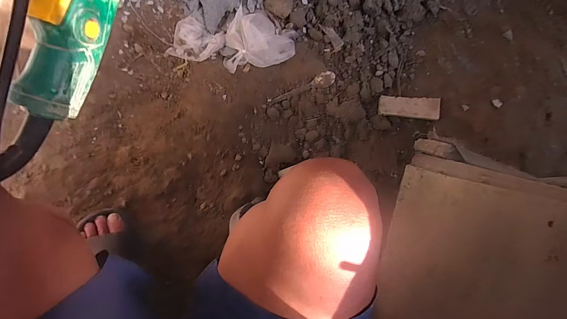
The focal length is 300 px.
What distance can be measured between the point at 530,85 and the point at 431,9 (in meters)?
0.24

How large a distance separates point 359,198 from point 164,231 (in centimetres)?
48.3

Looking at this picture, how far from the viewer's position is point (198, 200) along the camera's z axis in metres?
0.63

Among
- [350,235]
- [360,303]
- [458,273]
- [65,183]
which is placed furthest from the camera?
[65,183]

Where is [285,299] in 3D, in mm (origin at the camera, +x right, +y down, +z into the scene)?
(2, 114, 243)

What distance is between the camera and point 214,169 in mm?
619

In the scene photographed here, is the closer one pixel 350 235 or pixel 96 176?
pixel 350 235

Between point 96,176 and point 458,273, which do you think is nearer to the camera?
point 458,273

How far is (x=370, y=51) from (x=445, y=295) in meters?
0.48

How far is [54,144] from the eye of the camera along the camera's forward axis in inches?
21.57

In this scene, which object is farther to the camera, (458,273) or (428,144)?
(428,144)

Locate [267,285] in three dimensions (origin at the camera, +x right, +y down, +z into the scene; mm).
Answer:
(-13, 105, 250)

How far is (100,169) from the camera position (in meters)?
0.58

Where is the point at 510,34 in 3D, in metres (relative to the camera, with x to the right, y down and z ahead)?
(0.461, -0.253, 0.608)

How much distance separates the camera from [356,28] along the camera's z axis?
0.63m

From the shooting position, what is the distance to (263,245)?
0.25 m

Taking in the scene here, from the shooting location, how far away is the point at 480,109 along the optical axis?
0.60 m

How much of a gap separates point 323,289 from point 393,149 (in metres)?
0.47

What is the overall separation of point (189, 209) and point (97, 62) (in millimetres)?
425

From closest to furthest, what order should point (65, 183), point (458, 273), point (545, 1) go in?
1. point (458, 273)
2. point (65, 183)
3. point (545, 1)

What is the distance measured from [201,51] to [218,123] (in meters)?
0.15

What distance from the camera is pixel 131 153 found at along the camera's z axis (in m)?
0.59

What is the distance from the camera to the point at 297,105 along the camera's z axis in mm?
642
